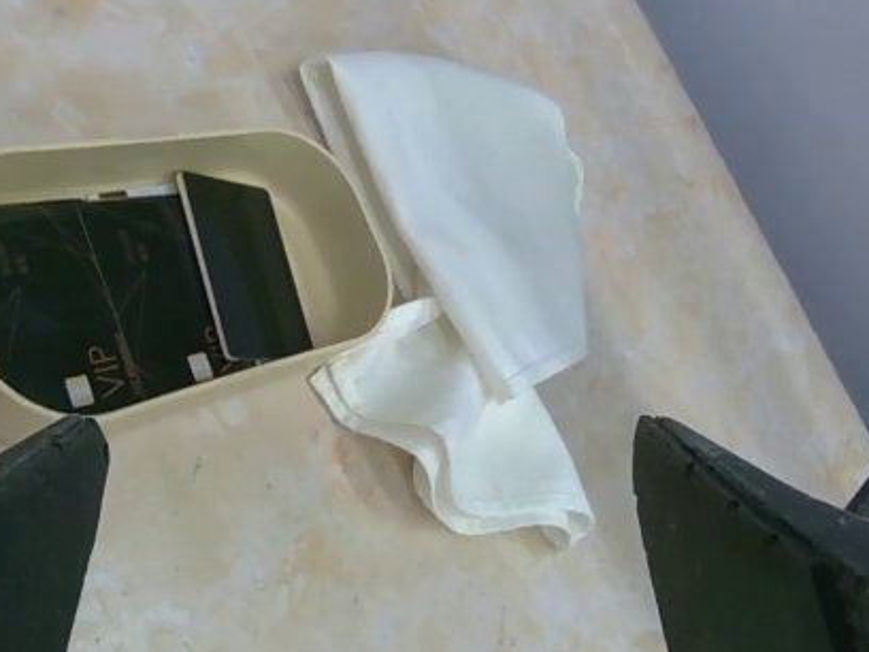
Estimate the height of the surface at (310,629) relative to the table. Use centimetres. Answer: 0.0 cm
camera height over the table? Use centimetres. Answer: 31.8 cm
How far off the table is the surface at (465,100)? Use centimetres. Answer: 2.7 cm
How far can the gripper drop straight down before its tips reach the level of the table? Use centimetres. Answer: 20.5 cm
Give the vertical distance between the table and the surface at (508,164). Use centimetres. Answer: 2.7 cm
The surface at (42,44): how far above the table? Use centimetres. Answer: 0.0 cm
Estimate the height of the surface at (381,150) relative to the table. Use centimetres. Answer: 3.2 cm
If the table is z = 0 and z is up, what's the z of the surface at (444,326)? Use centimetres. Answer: 2.0 cm
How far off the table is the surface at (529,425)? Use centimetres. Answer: 1.7 cm
